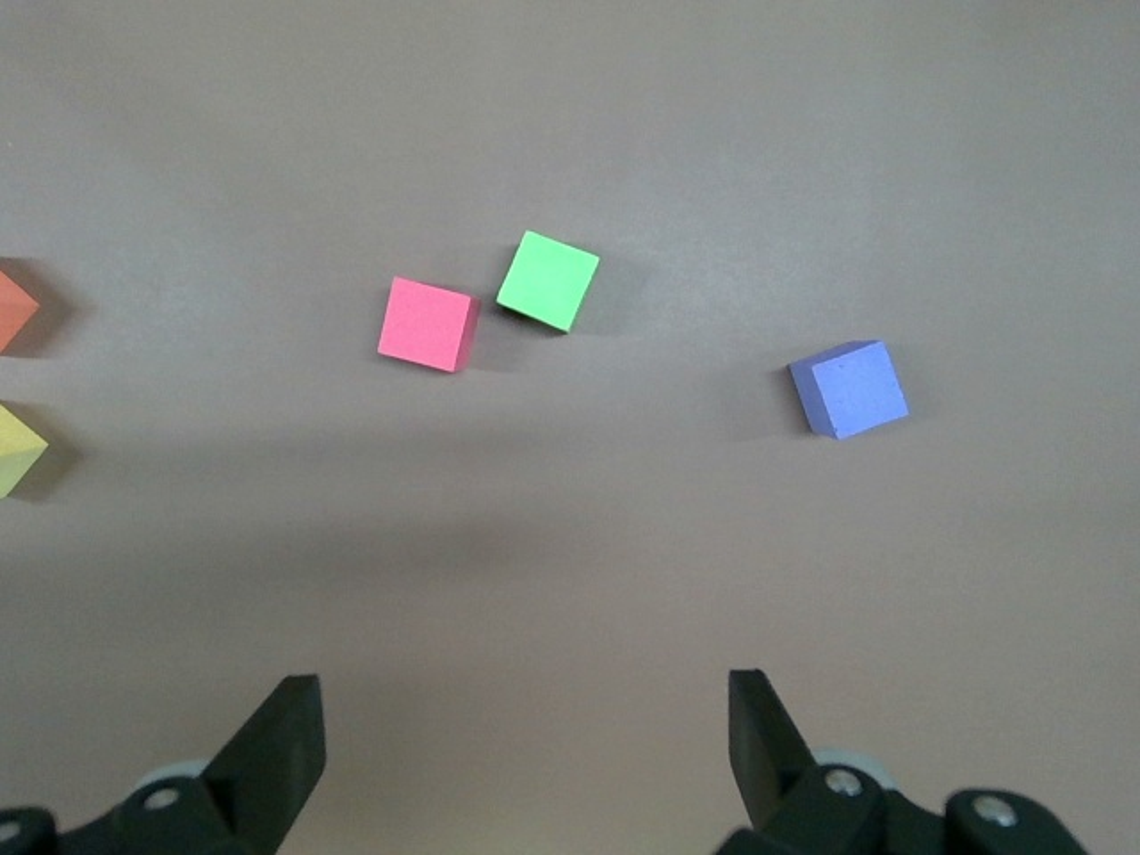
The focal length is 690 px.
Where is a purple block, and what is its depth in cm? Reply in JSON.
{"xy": [848, 387], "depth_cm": 52.5}
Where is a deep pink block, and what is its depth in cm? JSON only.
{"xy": [430, 321], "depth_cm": 52.0}
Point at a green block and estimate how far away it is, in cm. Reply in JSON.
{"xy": [547, 276], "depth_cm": 51.6}
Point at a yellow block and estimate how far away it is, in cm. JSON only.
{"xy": [22, 446], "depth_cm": 56.5}
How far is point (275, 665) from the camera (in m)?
0.619
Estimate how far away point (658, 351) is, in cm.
58.3
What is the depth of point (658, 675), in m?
0.619
